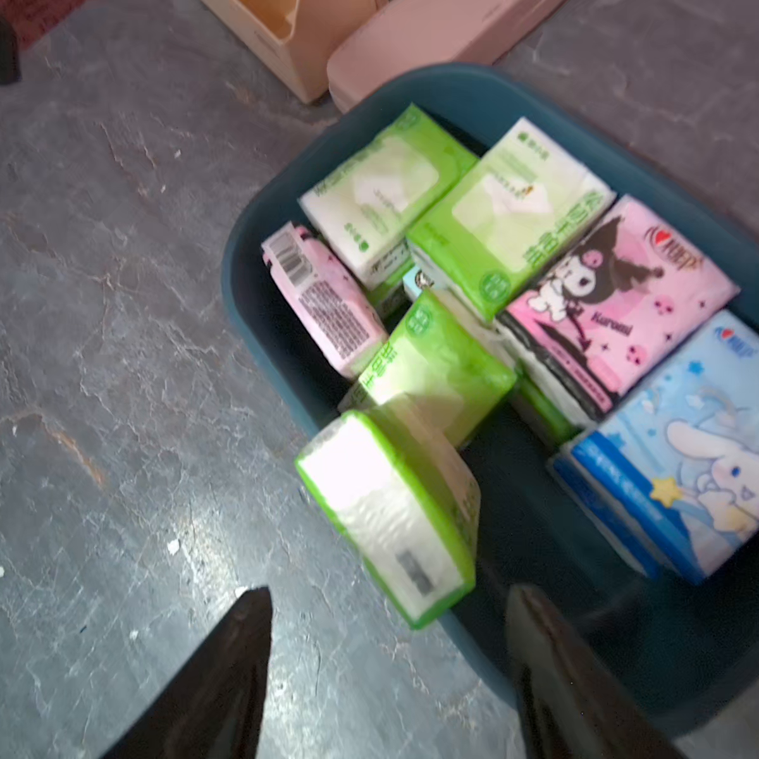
How should the jaws travel relative to themselves to get to the dark teal storage box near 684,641, in cm? A rough figure will do.
Right: 10 cm / down: 5 cm / forward: 3 cm
Is the separation between the barcoded pink packet near 321,291 and the tool tip below 10 cm?
No
How far away is the green packet near 388,481 from the hand's fingertips, in cm? A rough figure will do.
3 cm
